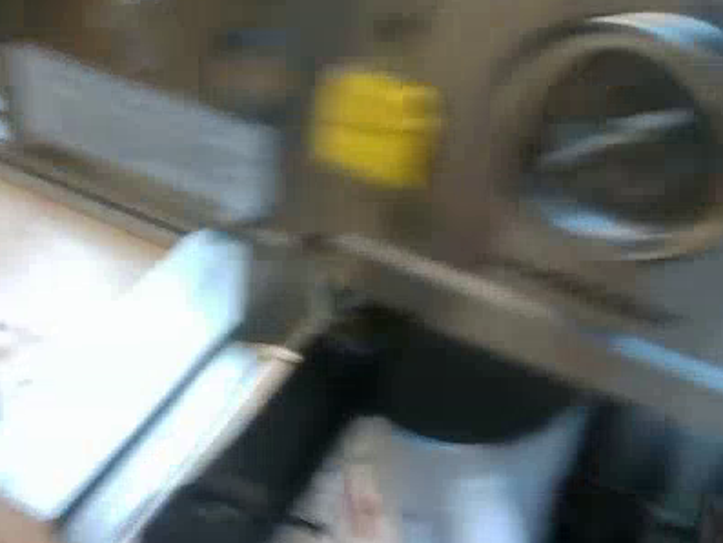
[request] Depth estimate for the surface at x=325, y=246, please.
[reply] Close to 241 millimetres.
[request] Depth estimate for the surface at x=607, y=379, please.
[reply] Close to 226 millimetres.
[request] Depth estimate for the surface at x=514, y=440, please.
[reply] Close to 340 millimetres.
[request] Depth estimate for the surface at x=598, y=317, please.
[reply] Close to 218 millimetres.
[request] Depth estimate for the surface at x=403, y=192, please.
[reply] Close to 221 millimetres.
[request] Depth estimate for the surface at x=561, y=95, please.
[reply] Close to 192 millimetres.
